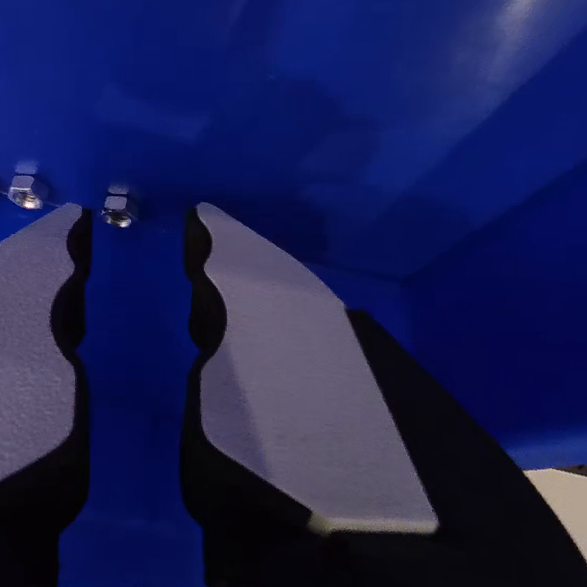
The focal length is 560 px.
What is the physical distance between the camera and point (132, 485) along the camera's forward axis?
0.13 m

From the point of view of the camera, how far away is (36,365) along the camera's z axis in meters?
0.08

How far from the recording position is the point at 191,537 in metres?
0.13

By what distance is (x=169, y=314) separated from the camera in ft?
0.48

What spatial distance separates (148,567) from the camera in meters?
0.13

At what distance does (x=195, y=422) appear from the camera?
0.246ft
